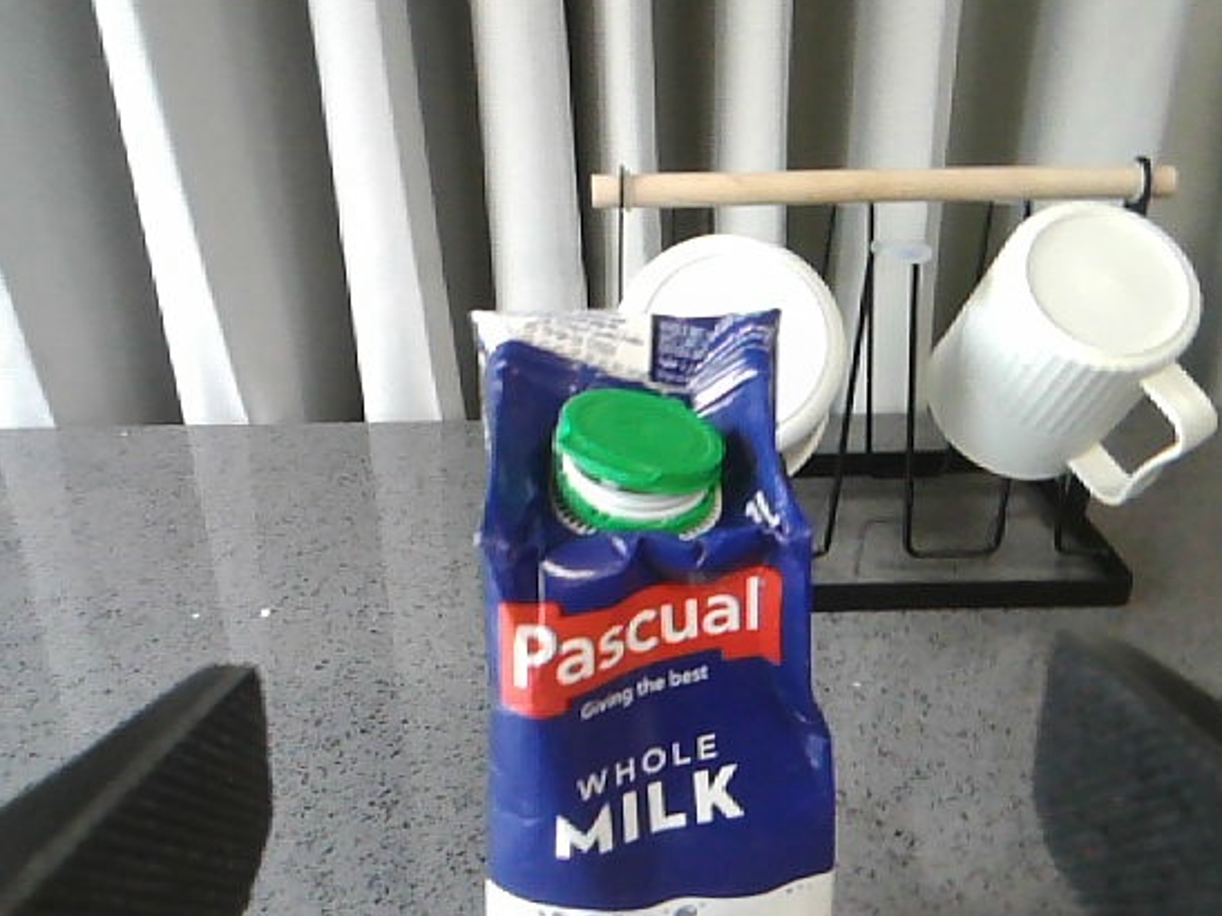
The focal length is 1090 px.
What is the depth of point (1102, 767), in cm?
8.8
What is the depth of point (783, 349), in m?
0.396
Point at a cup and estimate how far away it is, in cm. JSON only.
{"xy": [1077, 322], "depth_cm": 40.7}
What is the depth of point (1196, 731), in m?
0.080
